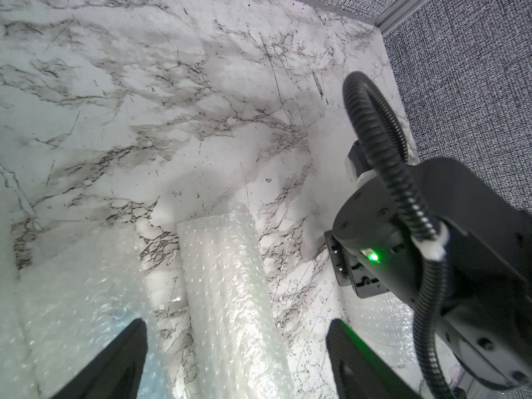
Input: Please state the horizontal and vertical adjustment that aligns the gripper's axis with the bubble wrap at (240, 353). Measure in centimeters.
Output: 0.5 to the right, then 7.8 down
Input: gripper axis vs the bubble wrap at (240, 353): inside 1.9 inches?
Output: nope
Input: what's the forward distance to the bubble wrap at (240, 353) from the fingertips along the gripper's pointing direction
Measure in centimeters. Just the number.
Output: 3.7
